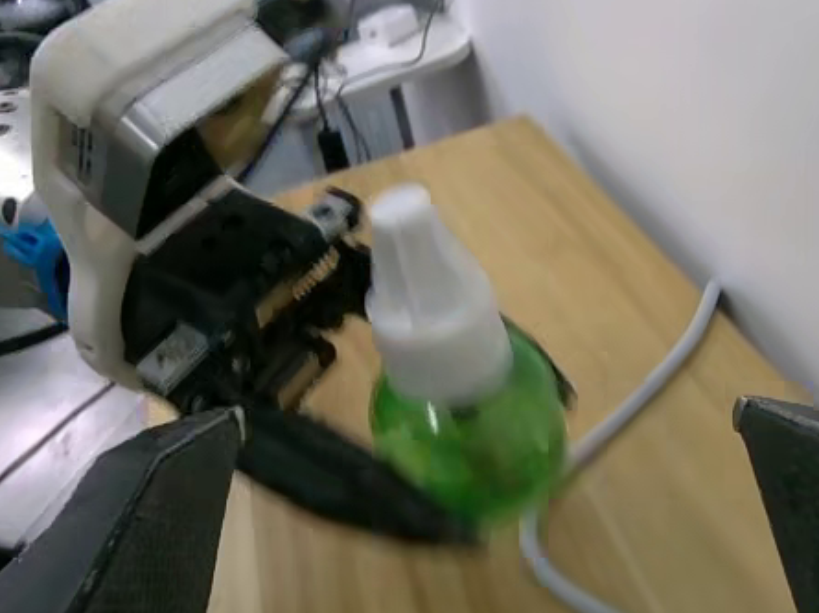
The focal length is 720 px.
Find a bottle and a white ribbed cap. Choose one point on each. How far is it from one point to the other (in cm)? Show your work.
Bottle: pixel (464, 411), depth ≈ 16.6 cm
White ribbed cap: pixel (440, 337), depth ≈ 15.4 cm
Offset in the image plane ≈ 1.8 cm
Depth offset = 16.6 − 15.4 = 1.2 cm
Distance = √(offset in the image plane² + depth offset²) = √(1.8² + 1.2²) = 2.2 cm
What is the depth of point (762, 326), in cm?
36.0
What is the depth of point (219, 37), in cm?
14.3
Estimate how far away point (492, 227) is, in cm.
48.1
